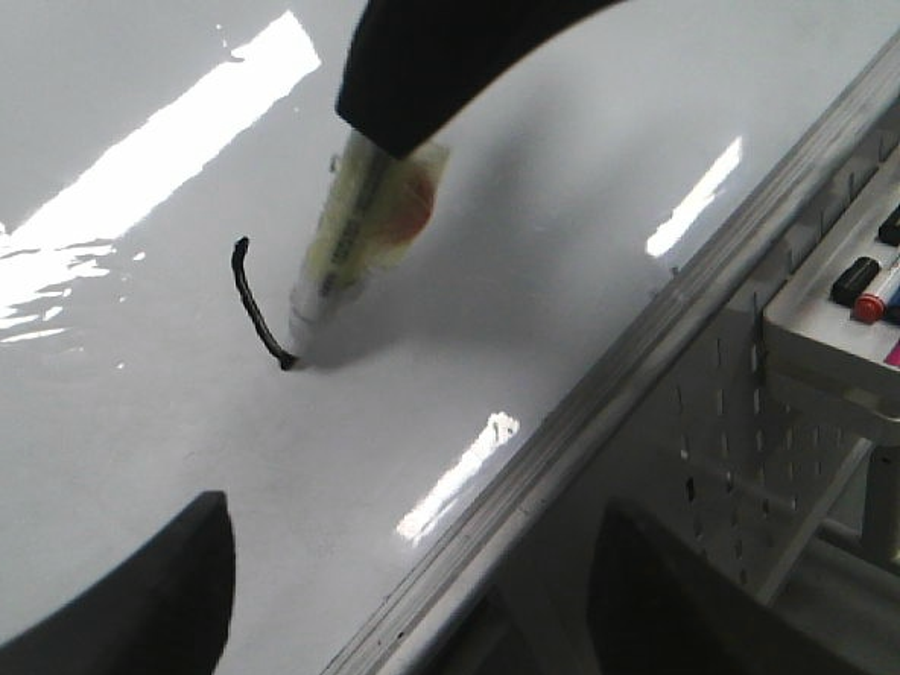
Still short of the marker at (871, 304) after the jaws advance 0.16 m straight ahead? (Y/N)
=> Y
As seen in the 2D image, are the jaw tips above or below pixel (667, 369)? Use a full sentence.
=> In the 2D image, the jaw tips are below pixel (667, 369).
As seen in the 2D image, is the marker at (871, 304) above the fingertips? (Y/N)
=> Y.
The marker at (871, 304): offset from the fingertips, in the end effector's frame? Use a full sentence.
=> Go 0.272 m to the right, 0.067 m down and 0.319 m forward.
